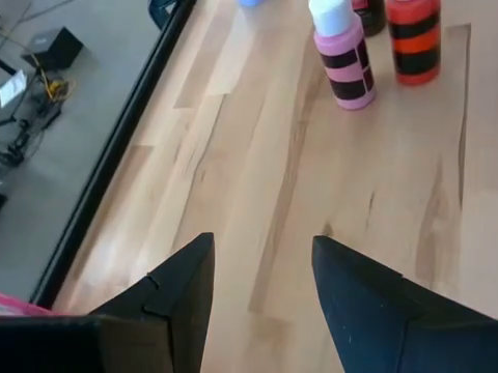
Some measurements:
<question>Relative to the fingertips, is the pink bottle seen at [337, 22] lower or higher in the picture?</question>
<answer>higher</answer>
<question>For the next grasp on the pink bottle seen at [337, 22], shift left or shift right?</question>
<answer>right</answer>
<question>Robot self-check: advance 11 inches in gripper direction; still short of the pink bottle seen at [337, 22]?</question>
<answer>no</answer>
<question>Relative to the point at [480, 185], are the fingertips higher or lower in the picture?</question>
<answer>lower</answer>
